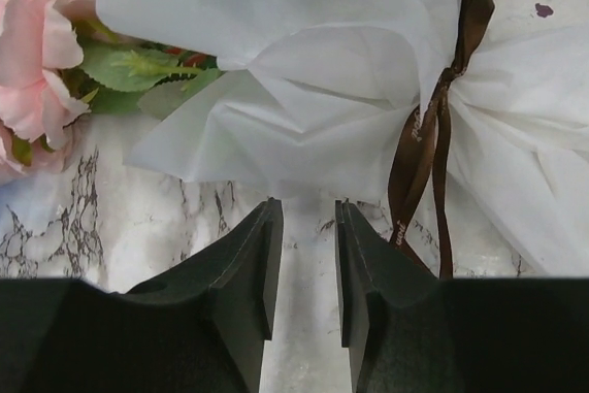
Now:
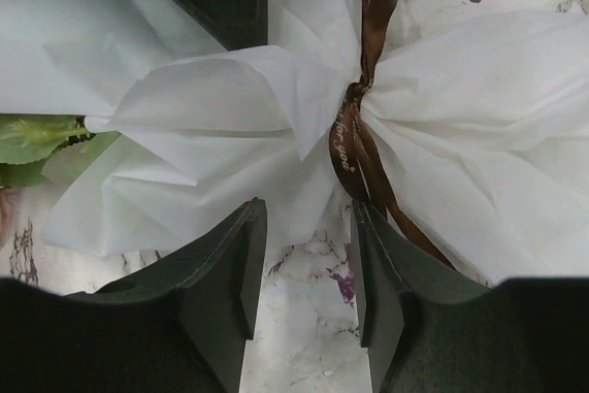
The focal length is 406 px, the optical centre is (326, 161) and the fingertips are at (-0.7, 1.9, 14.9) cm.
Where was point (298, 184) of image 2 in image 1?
[379, 150]
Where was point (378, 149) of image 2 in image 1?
[452, 132]
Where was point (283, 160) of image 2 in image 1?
[375, 124]
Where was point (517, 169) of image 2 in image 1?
[580, 168]
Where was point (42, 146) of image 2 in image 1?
[146, 79]
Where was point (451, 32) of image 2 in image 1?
[543, 36]
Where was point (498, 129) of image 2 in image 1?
[573, 130]
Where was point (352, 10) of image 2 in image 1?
[457, 0]
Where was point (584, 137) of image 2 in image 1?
out of view
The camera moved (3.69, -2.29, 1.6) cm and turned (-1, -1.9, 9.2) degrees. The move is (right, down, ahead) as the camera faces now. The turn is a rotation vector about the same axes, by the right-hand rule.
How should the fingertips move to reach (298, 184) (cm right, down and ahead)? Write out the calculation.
Match in image 1: (379, 150)
Lens distortion: small
Corrected for the turn = (379, 150) rotated by (1, 1.9, -9.2) degrees = (390, 133)
Disparity in x = 390 - 298 = 92 px
Pixels from centre = 390 - 326 = 64 px
Depth = (focal length × move right - pixels from centre × move ahead) / disparity = (406 × 3.69 - 64 × 1.6) / 92 = (1498.14 - 102.4) / 92 = 1395.74 / 92 = 15.2 cm
Right of the camera = (x - centre x) × depth / focal length = (298 - 326) × 15.2 / 406 = -1.0 cm
Down from the camera = (y - centre y) × depth / focal length = (184 - 161) × 15.2 / 406 = 0.9 cm
From the fingertips = (right, down, depth) - fingertips = (-1.0, 0.9, 15.2) - (-0.7, 1.9, 14.9) = (-0.3, -1.0, 0.3) cm
If I closed now, would that point be between the fingertips? maybe
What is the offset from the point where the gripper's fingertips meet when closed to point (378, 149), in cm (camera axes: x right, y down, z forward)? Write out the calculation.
Match in image 1: (452, 132)
Lens distortion: small
Corrected for the turn = (452, 132) rotated by (1, 1.9, -9.2) degrees = (460, 103)
Disparity in x = 460 - 378 = 82 px
Pixels from centre = 460 - 326 = 134 px
Depth = (focal length × move right - pixels from centre × move ahead) / disparity = (406 × 3.69 - 134 × 1.6) / 82 = (1498.14 - 214.4) / 82 = 1283.74 / 82 = 15.7 cm
Right of the camera = (x - centre x) × depth / focal length = (378 - 326) × 15.7 / 406 = 2.0 cm
Down from the camera = (y - centre y) × depth / focal length = (149 - 161) × 15.7 / 406 = -0.5 cm
From the fingertips = (right, down, depth) - fingertips = (2.0, -0.5, 15.7) - (-0.7, 1.9, 14.9) = (2.7, -2.4, 0.8) cm
If I closed now, would that point be between the fingertips? no
